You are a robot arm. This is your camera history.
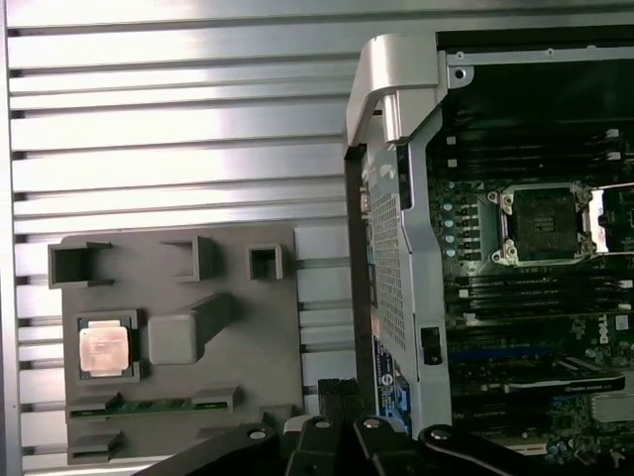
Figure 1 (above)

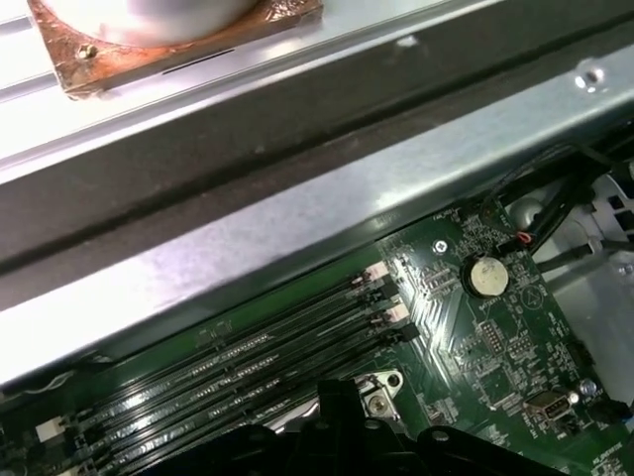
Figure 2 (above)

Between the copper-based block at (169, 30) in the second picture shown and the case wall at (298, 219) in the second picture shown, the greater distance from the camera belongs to the copper-based block.
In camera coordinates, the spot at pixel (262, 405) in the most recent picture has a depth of 17.6 cm.
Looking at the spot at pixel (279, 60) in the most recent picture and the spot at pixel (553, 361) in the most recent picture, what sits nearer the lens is the spot at pixel (553, 361) in the most recent picture.
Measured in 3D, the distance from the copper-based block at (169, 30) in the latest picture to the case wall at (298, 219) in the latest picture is 22.2 cm.
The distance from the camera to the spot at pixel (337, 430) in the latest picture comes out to 10.3 cm.
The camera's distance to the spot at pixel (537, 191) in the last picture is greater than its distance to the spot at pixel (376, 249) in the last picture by 3.4 cm.
